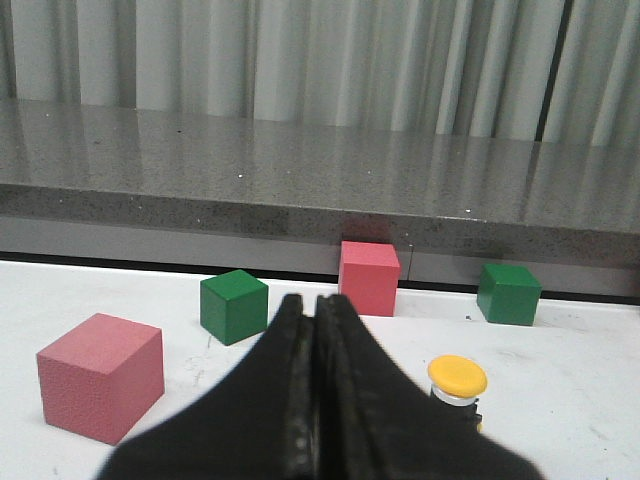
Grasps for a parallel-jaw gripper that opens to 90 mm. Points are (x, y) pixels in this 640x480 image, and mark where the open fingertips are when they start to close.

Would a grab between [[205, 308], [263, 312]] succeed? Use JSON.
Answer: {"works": false, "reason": "too_narrow"}

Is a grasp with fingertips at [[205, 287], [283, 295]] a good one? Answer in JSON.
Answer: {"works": false, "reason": "slips"}

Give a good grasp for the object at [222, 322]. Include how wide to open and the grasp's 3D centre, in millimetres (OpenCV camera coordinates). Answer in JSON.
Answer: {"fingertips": [[192, 306], [277, 315]], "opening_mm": 83, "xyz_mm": [-84, 90, 476]}

